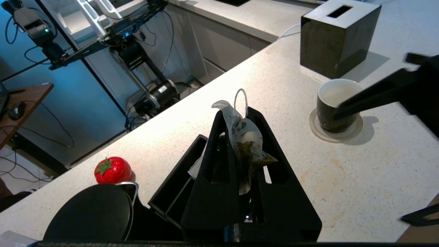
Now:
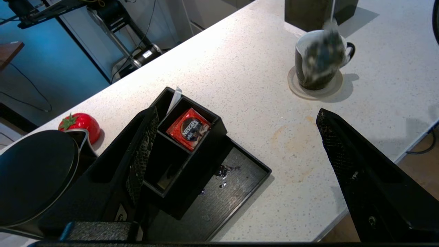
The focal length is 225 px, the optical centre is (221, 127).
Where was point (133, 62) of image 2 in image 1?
[149, 96]
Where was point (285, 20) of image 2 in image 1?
[300, 63]
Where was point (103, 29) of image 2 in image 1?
[123, 67]
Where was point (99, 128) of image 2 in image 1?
[131, 170]
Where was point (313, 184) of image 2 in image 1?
[346, 229]
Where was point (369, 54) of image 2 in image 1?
hidden
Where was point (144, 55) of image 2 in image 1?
[159, 90]
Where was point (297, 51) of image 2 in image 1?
[319, 99]
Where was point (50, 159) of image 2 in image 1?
[106, 213]
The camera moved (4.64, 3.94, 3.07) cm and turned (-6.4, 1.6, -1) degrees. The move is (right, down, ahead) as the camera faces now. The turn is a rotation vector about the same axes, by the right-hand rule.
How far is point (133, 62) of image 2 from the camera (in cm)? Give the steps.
Match in image 1: (149, 96)
Lens distortion: small
Without the rotation = (149, 96) rotated by (6.4, -1.6, 1) degrees = (141, 68)
Disparity in x = 141 − 133 = 8 px, too small to triangulate
Depth by eye ≈ 127.4 cm
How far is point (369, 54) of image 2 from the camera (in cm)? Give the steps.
Match in image 1: hidden, so can't triangulate
Depth by eye ≈ 50.2 cm
